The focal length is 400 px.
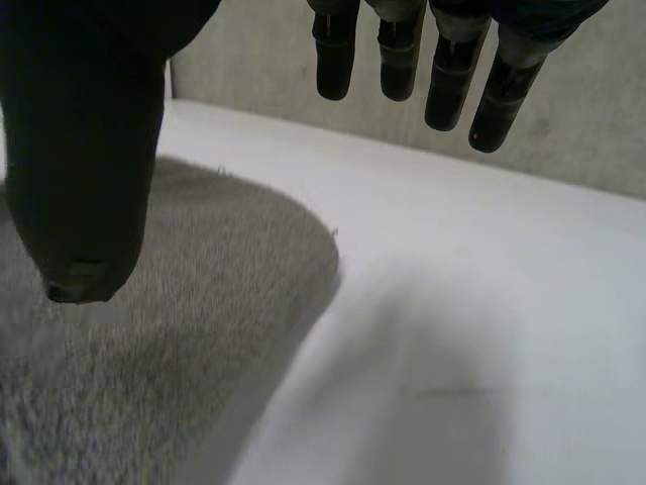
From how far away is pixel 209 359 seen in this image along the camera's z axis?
20.0 centimetres

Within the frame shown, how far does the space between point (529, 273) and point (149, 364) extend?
28.0 cm

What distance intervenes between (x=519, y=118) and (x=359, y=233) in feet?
1.290

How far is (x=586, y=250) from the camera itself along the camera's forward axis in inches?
14.42

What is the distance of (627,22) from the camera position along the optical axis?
0.490 m

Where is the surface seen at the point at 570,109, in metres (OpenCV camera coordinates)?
(0.351, -0.181, 0.551)

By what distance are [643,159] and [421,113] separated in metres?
0.313

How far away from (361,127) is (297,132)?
11.9 centimetres

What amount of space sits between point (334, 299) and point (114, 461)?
0.150 meters

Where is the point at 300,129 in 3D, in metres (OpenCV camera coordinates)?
(-0.036, -0.203, 0.739)

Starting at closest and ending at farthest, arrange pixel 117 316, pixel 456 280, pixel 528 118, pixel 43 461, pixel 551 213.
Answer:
pixel 43 461 → pixel 117 316 → pixel 456 280 → pixel 551 213 → pixel 528 118

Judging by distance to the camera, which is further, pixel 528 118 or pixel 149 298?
pixel 528 118

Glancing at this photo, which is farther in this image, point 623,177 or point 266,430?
point 623,177

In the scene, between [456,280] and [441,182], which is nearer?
[456,280]

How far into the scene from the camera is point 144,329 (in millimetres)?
210

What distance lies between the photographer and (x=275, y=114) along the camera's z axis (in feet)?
2.681

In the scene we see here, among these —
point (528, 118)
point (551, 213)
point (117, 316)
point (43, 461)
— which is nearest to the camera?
point (43, 461)

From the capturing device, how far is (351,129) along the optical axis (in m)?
0.739

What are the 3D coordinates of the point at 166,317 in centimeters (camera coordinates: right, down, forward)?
(-8.6, 4.4, 22.2)

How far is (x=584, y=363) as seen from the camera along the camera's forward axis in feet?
0.747

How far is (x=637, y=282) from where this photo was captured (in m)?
0.318

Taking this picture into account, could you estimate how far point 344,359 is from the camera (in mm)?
215

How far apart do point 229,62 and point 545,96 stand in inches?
23.65
